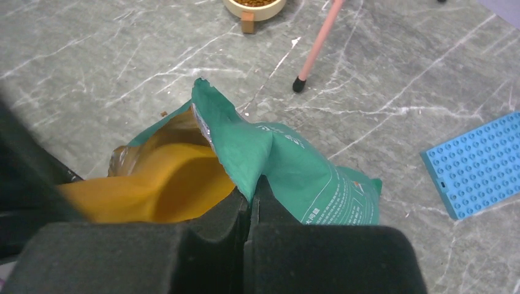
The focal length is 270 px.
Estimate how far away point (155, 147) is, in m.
0.182
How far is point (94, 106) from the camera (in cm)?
46.0
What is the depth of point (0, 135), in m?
0.083
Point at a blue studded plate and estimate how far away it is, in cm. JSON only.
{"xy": [471, 163], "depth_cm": 45.4}
